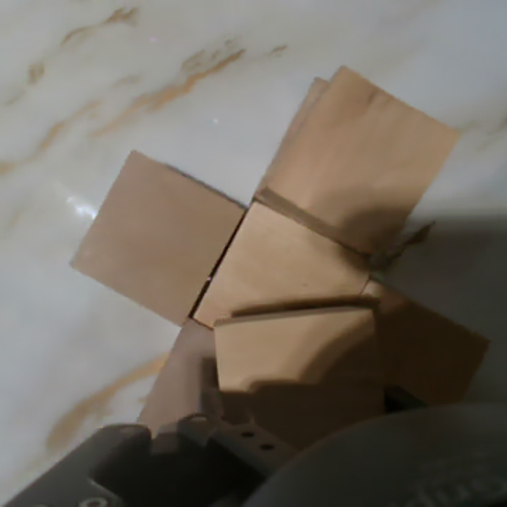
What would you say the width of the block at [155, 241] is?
5.6 centimeters.
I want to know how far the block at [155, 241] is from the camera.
27.8 centimeters.
